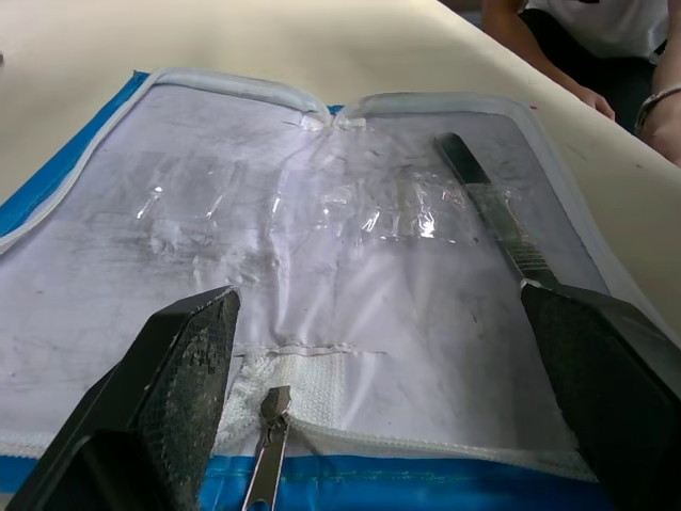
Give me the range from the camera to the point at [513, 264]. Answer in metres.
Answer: The point at [513, 264] sits about 0.116 m away.
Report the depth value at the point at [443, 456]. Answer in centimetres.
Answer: 7.9 cm, roughly.
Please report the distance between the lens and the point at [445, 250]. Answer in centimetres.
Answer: About 12.0 cm.
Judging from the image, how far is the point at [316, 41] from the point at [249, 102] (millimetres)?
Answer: I get 125 mm.
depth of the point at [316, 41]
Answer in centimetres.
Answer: Close to 27.3 cm.
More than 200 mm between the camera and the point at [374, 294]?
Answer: no
